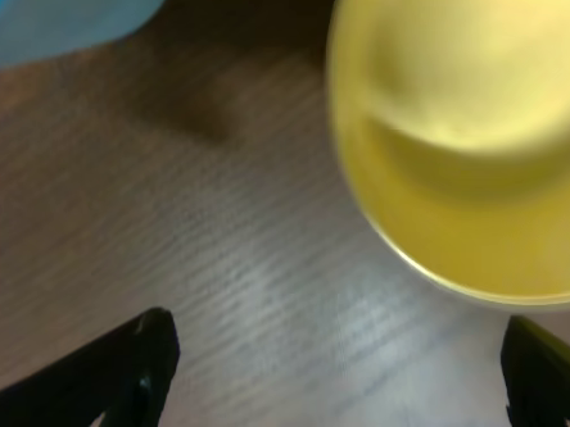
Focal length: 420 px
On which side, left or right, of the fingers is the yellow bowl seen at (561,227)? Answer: right
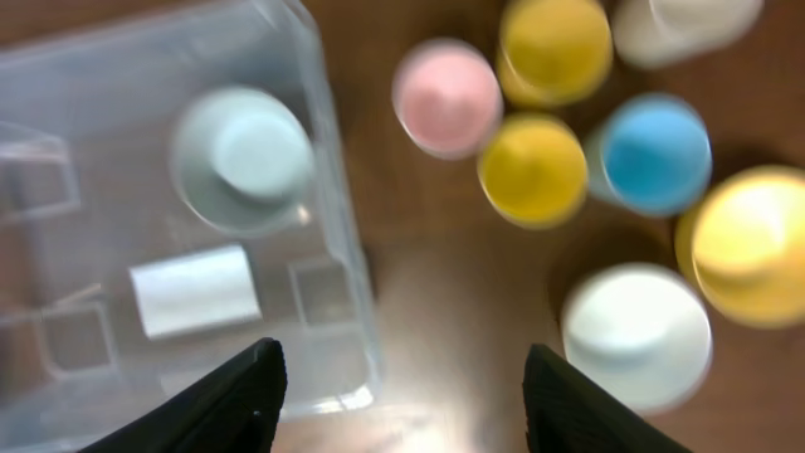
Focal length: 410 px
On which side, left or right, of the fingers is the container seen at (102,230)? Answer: left
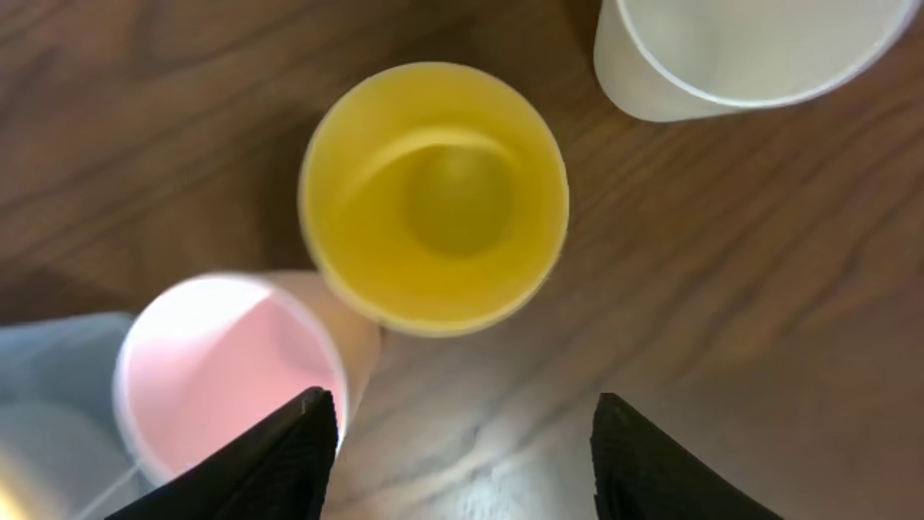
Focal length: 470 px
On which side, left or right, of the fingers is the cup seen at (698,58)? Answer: right
